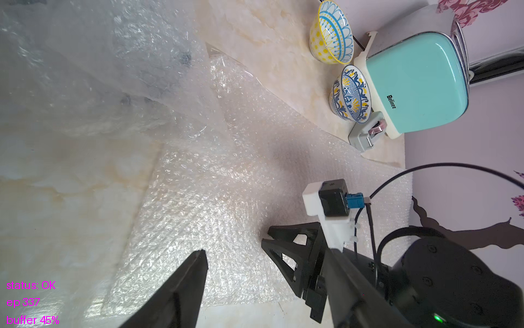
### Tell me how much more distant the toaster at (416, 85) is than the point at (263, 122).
13.4 cm.

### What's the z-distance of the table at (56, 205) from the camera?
16.4 cm.

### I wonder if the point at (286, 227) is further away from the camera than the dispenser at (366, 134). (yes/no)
No.

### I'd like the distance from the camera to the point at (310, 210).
21.1 cm.

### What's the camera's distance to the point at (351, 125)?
46.9 cm.

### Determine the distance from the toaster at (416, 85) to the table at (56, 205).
65.0 cm.

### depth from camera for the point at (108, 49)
11.9 cm.

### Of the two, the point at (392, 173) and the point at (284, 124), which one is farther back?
The point at (392, 173).

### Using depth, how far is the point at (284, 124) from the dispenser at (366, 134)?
22.8 cm.

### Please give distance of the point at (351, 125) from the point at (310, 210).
33.9 cm.

